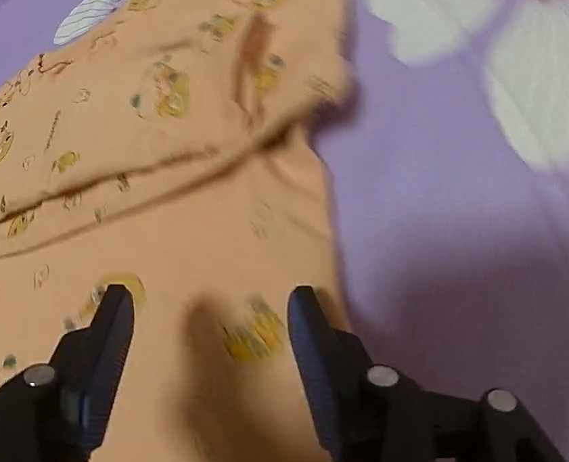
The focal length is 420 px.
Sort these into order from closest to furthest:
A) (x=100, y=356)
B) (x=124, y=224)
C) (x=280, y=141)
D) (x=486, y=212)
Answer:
(x=100, y=356) → (x=486, y=212) → (x=280, y=141) → (x=124, y=224)

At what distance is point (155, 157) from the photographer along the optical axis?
0.621ft

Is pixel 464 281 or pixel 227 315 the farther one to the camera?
pixel 227 315

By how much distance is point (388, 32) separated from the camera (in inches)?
7.03

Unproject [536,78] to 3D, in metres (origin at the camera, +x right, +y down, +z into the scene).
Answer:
(0.108, -0.059, 0.142)

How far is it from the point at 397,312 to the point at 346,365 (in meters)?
0.051

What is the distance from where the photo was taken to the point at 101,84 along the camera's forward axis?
0.243 meters

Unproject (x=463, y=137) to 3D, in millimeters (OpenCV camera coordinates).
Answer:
(70, -34, 147)

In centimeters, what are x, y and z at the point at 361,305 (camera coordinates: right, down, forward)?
(2.7, 2.6, 14.0)

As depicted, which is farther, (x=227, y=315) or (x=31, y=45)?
(x=31, y=45)

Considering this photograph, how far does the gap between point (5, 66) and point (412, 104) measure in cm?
41.6

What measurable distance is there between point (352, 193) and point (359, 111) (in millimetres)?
38

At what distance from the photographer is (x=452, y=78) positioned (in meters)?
0.157

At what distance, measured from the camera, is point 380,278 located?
0.464 ft

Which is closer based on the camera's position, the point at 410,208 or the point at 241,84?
the point at 410,208

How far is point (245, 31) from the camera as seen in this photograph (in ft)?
0.612

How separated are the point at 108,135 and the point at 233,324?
0.134 m

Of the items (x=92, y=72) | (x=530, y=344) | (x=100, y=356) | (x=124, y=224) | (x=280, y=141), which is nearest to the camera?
(x=100, y=356)

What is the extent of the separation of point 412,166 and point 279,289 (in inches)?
2.65

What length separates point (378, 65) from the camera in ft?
0.569

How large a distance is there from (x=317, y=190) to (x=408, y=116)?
49 millimetres

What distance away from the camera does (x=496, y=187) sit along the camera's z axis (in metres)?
0.136

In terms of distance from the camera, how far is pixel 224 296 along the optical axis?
0.154 m
